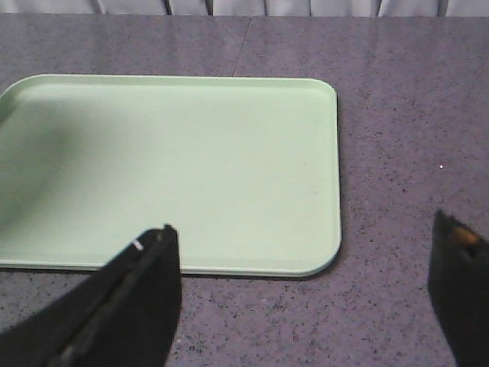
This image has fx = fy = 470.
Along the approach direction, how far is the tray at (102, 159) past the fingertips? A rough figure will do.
32cm from the fingertips.

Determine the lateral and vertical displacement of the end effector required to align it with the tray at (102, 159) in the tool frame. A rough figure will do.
The in-plane displacement from the gripper axis to the tray at (102, 159) amounts to 19cm left and 12cm down.

